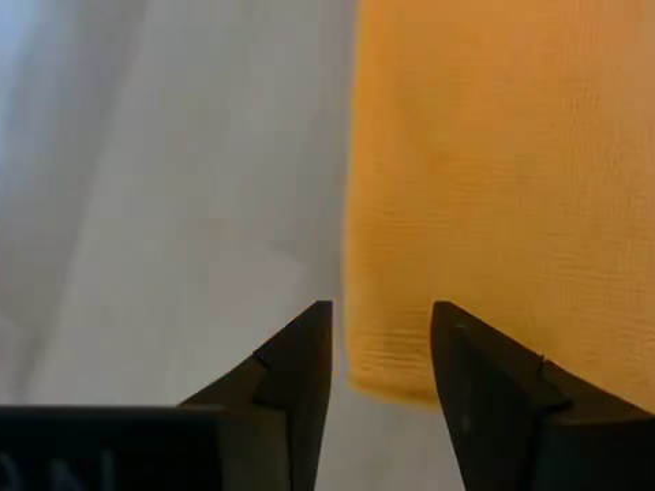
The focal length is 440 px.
Q1. Is the orange microfiber towel seen at [562, 182] positioned less than 5 cm from the arm's fingertips?
A1. Nope

